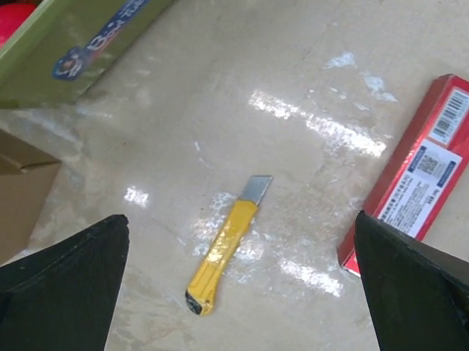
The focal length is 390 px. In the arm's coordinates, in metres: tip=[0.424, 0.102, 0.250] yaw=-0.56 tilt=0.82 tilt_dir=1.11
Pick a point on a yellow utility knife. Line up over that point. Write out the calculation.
Yellow utility knife: pixel (201, 290)
Where the gripper would land: (266, 178)
Gap right in the picture: about -0.065 m
Gap up in the picture: about -0.114 m
Picture right, in the arm's axes = (cos(yaw), sin(yaw)) = (cos(-0.56), sin(-0.56)) = (0.847, -0.531)
Picture up, in the arm's axes = (-sin(yaw), cos(yaw)) = (0.531, 0.847)
Move = gap right * picture right + gap up * picture up = -0.065 * (0.847, -0.531) + (-0.114) * (0.531, 0.847) = (-0.116, -0.062) m
New position = tip + move = (0.424, 0.102) + (-0.116, -0.062) = (0.308, 0.040) m
Length of the move = sqrt((-0.116)^2 + (-0.062)^2) = 0.132 m
Lined up before the move (within 0.02 m)? 0.132 >= 0.02, so no
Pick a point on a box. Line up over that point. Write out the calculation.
Box: pixel (454, 117)
Where the gripper would land: (266, 178)
Gap right in the picture: about 0.156 m
Gap up in the picture: about 0.056 m
Picture right, in the arm's axes = (cos(yaw), sin(yaw)) = (cos(-0.56), sin(-0.56)) = (0.847, -0.531)
Picture up, in the arm's axes = (-sin(yaw), cos(yaw)) = (0.531, 0.847)
Move = gap right * picture right + gap up * picture up = 0.156 * (0.847, -0.531) + 0.056 * (0.531, 0.847) = (0.162, -0.035) m
New position = tip + move = (0.424, 0.102) + (0.162, -0.035) = (0.586, 0.067) m
Length of the move = sqrt(0.162^2 + (-0.035)^2) = 0.166 m
Lined up before the move (within 0.02 m)? 0.166 >= 0.02, so no
